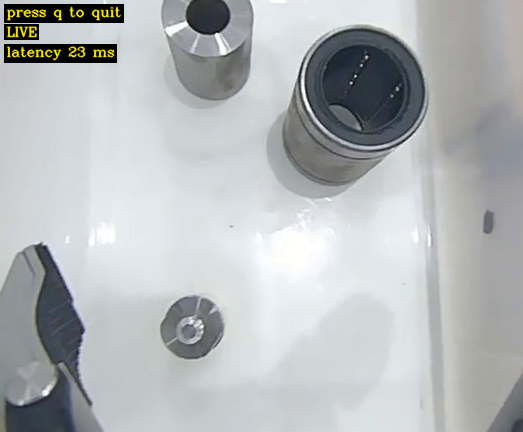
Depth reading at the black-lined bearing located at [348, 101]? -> I'd estimate 233 mm.
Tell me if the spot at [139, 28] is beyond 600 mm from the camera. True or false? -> false
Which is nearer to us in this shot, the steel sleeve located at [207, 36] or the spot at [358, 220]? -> the steel sleeve located at [207, 36]
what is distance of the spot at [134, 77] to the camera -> The spot at [134, 77] sits about 255 mm away.
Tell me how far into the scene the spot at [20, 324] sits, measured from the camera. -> 100 mm, roughly.
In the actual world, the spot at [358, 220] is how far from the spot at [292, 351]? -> It's about 74 mm.
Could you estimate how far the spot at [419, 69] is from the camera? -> I'd estimate 186 mm.
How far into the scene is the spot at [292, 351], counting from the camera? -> Estimated at 241 mm.
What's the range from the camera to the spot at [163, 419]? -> About 235 mm.
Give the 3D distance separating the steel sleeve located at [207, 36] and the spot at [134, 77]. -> I'd say 65 mm.
